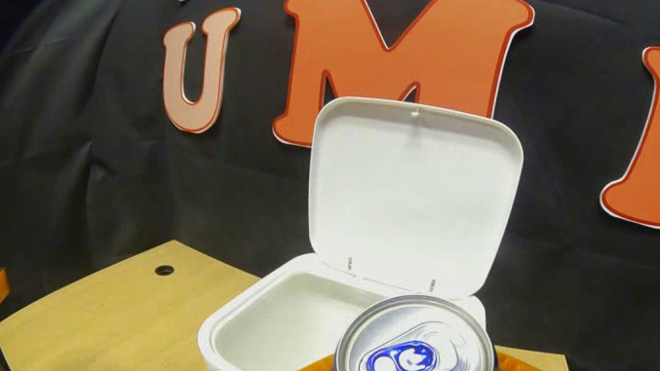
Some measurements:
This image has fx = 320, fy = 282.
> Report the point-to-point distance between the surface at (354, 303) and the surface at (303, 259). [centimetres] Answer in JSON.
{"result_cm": 7.3}
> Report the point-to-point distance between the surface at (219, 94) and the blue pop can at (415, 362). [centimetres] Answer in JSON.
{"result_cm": 54.9}
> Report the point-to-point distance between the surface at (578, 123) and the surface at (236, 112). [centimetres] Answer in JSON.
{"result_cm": 51.0}
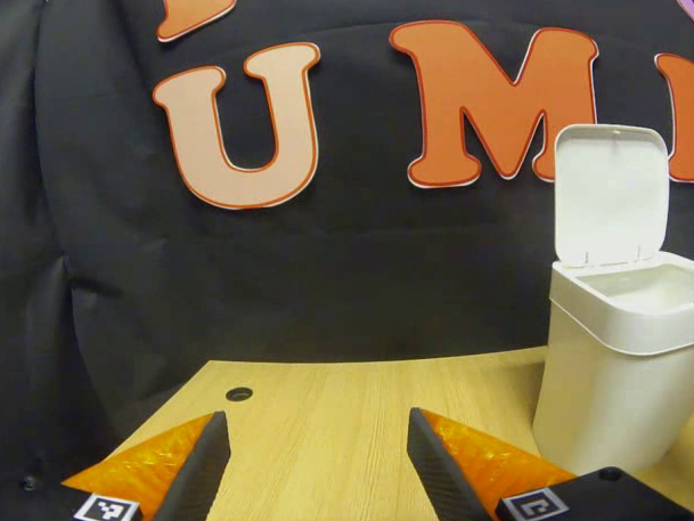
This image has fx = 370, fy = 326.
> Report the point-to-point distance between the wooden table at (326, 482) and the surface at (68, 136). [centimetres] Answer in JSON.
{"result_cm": 77.1}
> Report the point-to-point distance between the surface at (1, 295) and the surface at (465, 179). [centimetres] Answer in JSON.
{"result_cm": 78.5}
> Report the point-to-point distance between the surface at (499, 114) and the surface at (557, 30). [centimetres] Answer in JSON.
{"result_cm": 23.4}
